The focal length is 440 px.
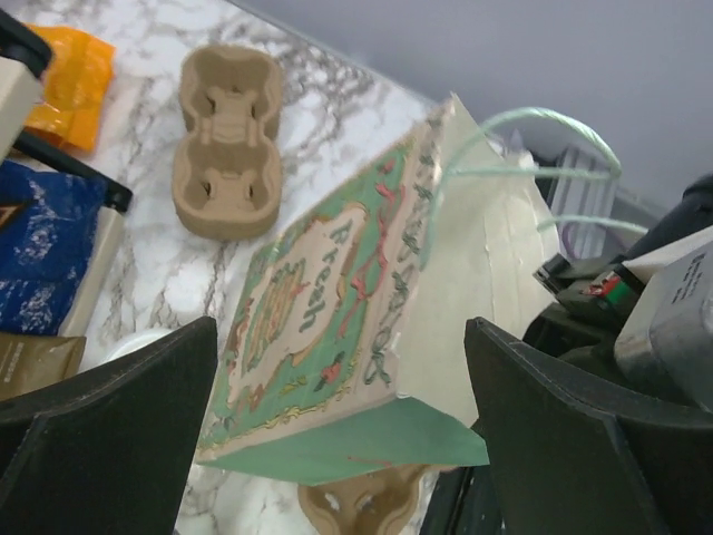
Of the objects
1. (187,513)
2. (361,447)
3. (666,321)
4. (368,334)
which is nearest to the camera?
(666,321)

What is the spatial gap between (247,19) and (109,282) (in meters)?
0.413

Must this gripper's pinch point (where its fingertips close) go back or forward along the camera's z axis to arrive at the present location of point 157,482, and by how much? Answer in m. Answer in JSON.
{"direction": "back", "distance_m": 0.045}

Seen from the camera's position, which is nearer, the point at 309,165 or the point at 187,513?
the point at 187,513

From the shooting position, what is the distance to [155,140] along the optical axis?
1.711 feet

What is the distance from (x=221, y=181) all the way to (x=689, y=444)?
0.479m

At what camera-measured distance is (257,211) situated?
0.430 meters

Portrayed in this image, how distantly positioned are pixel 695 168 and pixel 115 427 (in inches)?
29.13

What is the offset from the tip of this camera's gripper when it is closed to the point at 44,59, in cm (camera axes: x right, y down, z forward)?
(-20.3, -16.0, 13.7)

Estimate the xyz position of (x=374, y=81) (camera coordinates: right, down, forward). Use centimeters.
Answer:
(2.2, -27.4, 62.4)

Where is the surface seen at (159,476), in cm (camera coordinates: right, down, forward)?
(-4.9, 5.0, 10.6)

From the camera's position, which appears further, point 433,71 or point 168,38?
point 433,71

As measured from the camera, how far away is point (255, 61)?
19.19 inches

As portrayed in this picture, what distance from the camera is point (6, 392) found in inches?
13.91

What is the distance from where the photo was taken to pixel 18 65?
10.53 inches

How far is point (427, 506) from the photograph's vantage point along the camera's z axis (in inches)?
18.02

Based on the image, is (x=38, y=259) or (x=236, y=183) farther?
(x=236, y=183)

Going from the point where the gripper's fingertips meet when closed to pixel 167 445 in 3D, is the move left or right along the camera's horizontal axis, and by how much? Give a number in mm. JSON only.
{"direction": "left", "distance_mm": 42}

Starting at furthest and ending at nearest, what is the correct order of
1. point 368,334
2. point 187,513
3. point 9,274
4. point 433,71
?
point 433,71
point 187,513
point 9,274
point 368,334

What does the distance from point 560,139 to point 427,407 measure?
0.609m

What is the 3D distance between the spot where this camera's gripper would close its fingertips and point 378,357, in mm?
34

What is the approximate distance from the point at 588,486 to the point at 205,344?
0.108m

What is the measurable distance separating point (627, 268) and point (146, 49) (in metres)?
0.622

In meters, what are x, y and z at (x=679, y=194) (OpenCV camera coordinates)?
(0.470, -0.115, 0.635)

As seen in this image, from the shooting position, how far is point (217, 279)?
0.485m

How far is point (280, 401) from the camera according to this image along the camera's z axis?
241mm

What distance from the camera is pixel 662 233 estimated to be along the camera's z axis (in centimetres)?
16.9
